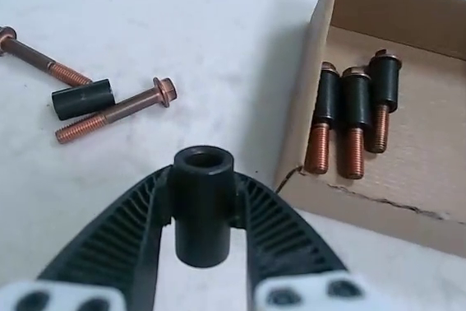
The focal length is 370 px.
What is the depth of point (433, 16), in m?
0.250
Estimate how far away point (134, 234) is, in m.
0.097
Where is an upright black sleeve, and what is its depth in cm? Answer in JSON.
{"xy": [204, 209], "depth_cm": 11.8}
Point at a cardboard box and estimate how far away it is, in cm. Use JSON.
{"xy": [306, 103], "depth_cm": 19.2}
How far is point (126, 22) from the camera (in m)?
0.274
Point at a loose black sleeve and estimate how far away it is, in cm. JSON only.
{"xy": [83, 98], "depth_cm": 21.7}
